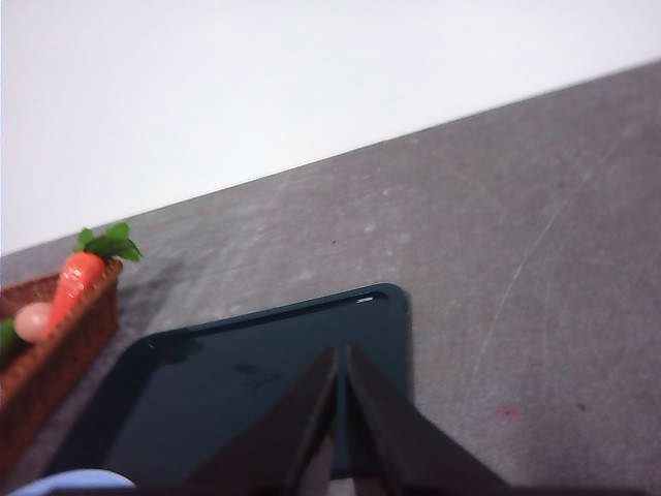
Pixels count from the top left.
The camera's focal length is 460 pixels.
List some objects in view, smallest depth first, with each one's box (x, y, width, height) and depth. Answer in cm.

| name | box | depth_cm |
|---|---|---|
| black plastic tray | [46, 284, 364, 200] | 35.9 |
| brown basket | [0, 260, 122, 221] | 37.5 |
| red toy carrot | [44, 223, 97, 114] | 45.5 |

